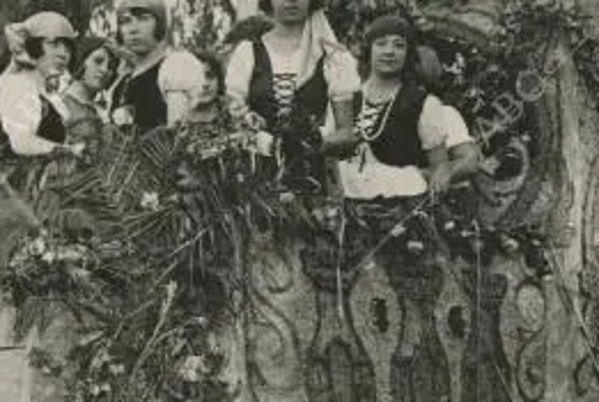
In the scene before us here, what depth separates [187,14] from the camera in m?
9.67

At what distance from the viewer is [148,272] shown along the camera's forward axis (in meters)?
8.90

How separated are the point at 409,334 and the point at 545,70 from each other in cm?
155

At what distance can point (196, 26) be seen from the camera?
9.63m

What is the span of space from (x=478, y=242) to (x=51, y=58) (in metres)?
2.33

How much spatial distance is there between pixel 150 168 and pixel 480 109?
1754mm

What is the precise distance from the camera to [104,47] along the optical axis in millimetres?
9400

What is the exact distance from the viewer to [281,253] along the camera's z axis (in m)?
9.02

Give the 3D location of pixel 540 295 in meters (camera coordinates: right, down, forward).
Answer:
(1.22, 0.48, 9.63)

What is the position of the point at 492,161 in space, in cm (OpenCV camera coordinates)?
(98, -20, 960)

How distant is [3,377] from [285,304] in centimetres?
138

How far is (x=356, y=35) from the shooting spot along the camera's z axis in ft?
31.3

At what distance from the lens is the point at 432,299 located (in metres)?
9.35

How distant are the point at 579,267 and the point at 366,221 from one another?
123 centimetres

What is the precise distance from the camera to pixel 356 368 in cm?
907

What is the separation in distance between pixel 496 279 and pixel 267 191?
131 cm

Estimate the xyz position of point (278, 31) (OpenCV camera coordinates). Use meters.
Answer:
(-0.10, -0.86, 9.49)

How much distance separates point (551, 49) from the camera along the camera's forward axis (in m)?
9.69
